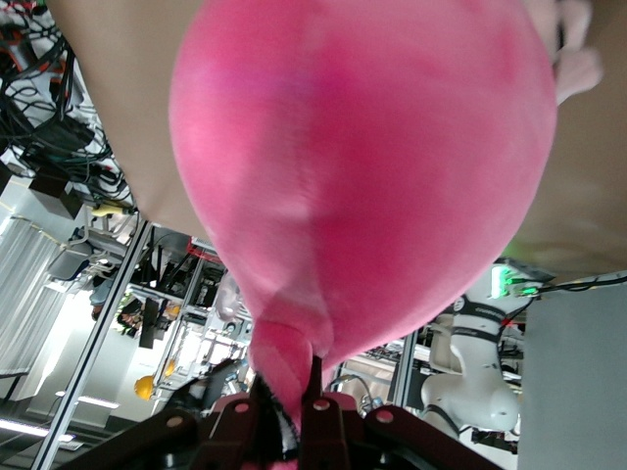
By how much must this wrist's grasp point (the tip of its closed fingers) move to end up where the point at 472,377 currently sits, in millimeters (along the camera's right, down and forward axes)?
(366, 260, 690)

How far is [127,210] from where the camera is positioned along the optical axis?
4.488 feet

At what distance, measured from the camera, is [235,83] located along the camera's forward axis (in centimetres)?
13.1

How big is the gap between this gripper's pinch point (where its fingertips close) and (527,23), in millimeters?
193

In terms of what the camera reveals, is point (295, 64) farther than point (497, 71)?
No

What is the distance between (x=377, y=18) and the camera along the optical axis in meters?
0.138

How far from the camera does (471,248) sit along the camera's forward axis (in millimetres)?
155

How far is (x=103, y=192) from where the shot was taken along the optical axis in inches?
46.53

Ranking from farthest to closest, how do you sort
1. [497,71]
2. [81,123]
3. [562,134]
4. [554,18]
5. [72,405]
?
[72,405] > [81,123] > [562,134] > [554,18] > [497,71]

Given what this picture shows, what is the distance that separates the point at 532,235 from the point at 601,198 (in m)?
0.190

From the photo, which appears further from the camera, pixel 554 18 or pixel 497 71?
pixel 554 18

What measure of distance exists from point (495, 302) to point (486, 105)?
2.952 ft

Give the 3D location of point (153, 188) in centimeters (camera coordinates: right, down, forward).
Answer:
(-48.1, -14.2, 111.8)

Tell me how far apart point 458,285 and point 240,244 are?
0.092 meters

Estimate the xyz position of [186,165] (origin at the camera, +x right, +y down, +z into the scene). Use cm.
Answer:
(-4.9, -2.7, 14.4)

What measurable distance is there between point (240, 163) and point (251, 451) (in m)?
0.091

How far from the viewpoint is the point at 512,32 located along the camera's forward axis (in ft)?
0.551

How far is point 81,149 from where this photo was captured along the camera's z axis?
3.072 ft

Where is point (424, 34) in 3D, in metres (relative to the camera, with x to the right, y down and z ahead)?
(0.041, -0.077, 0.143)

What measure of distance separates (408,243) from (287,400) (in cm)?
7.0

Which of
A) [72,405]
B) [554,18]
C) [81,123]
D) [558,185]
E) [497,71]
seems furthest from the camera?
[72,405]

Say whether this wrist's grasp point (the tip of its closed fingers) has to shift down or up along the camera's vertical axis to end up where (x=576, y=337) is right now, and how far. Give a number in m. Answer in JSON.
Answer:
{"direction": "down", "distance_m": 0.351}

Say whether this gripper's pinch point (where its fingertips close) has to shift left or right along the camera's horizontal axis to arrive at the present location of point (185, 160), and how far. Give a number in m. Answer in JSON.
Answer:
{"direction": "left", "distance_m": 0.039}

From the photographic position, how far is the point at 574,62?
293mm

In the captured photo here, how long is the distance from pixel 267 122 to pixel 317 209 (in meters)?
0.035

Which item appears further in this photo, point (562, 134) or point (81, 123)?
point (81, 123)

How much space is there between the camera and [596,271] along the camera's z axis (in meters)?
0.898
